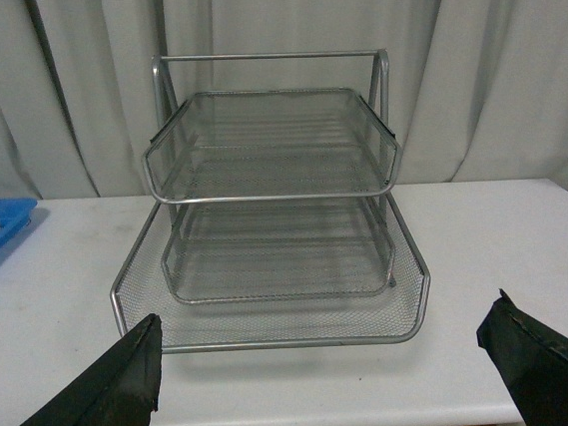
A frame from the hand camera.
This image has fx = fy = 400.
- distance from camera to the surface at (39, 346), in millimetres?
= 438
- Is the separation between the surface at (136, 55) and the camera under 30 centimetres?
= no
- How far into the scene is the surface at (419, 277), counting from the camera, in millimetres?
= 339
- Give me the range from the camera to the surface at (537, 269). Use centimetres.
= 54.7
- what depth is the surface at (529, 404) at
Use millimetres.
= 85
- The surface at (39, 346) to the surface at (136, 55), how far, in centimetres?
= 43.6
